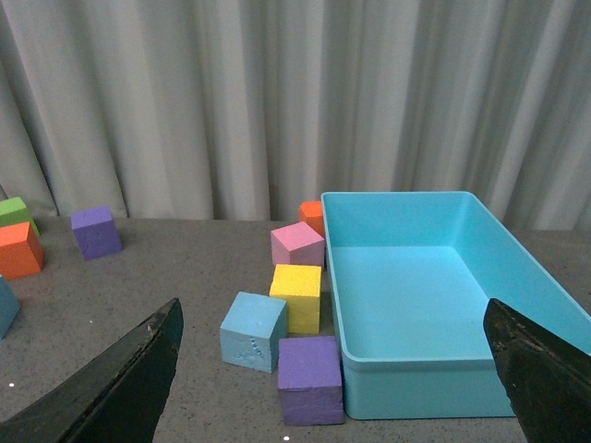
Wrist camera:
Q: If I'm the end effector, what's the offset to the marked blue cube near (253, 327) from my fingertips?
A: Measured from the fingertips in the gripper frame, the marked blue cube near (253, 327) lies 0.055 m left, 0.224 m down and 0.213 m forward.
